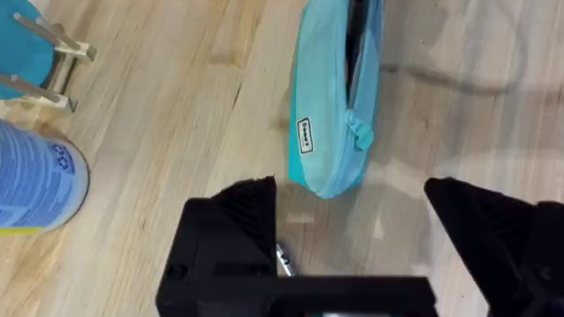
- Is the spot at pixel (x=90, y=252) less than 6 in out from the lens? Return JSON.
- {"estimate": false}
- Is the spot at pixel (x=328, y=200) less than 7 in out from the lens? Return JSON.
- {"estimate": false}
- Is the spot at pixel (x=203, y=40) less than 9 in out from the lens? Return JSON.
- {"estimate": false}
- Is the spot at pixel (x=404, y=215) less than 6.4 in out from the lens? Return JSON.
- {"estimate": false}
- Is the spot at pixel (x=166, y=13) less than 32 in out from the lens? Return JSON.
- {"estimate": true}
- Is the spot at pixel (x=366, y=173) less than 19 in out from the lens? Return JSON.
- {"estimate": true}
